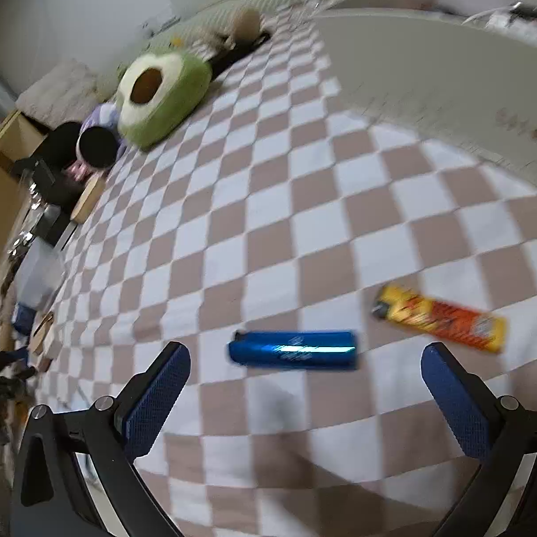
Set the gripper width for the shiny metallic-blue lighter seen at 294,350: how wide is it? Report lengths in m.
That'd be about 0.022 m.
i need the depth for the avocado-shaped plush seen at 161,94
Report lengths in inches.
Maybe 11.2 in.
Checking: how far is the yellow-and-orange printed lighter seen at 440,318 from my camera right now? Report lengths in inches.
Its depth is about 5.3 in.
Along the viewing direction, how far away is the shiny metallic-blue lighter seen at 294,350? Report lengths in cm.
Maybe 15.2 cm.
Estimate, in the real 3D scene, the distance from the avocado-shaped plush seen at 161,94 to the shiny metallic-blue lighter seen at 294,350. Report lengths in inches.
Around 14.6 in.
